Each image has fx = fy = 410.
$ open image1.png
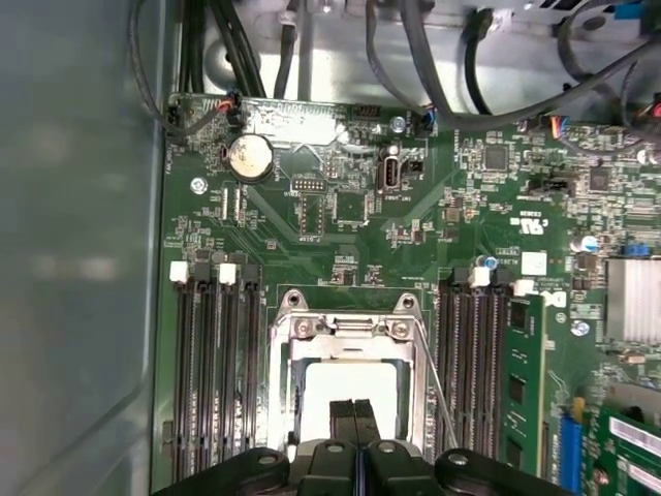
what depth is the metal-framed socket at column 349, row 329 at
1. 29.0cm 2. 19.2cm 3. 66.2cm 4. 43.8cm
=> 2. 19.2cm
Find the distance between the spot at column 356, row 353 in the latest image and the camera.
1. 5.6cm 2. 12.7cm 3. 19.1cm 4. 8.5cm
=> 3. 19.1cm
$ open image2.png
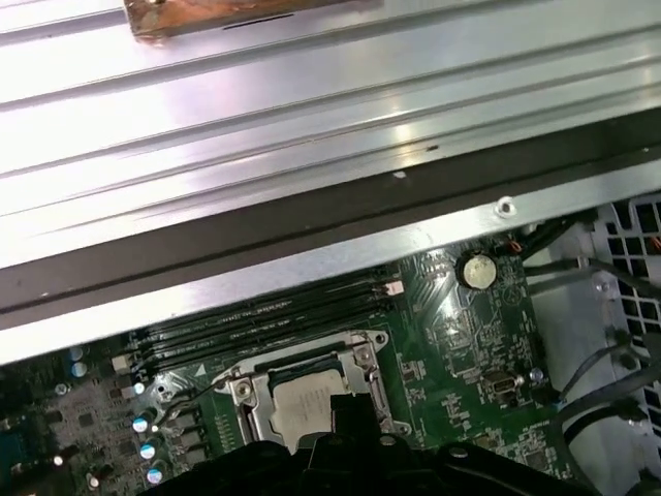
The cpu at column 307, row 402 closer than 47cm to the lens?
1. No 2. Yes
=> 2. Yes
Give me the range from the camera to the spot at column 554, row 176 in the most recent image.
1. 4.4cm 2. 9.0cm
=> 2. 9.0cm
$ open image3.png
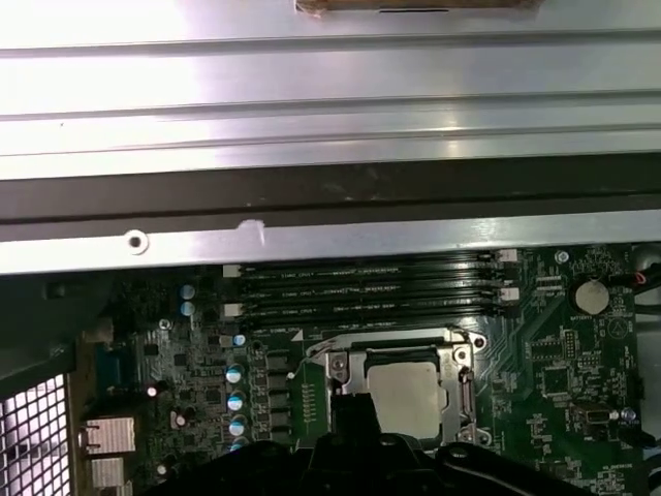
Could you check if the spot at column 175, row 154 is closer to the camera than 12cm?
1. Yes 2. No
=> 2. No
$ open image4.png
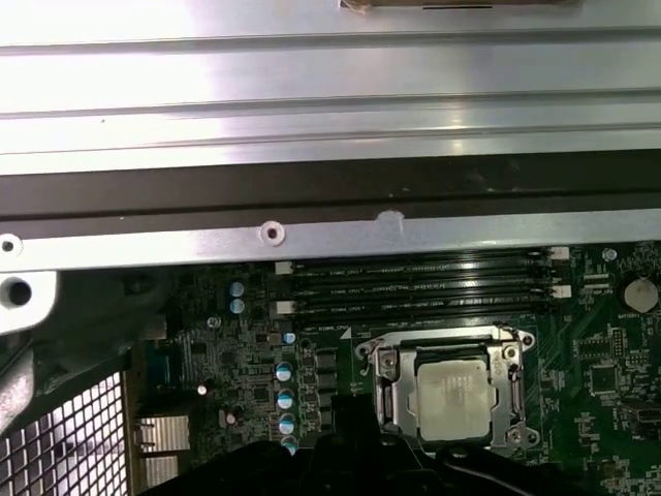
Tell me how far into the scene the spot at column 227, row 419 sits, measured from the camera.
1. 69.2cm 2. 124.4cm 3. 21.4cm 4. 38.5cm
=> 3. 21.4cm
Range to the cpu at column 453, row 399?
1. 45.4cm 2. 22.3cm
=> 2. 22.3cm
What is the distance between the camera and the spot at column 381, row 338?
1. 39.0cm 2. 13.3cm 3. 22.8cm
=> 3. 22.8cm
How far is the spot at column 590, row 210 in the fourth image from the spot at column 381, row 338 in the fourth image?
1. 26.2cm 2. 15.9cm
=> 2. 15.9cm
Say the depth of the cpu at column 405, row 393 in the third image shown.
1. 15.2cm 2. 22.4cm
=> 2. 22.4cm
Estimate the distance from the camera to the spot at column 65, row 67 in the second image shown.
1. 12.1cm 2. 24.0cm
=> 2. 24.0cm
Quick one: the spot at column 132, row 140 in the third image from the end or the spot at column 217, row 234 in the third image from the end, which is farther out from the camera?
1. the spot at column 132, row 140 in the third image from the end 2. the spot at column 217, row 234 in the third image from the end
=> 1. the spot at column 132, row 140 in the third image from the end
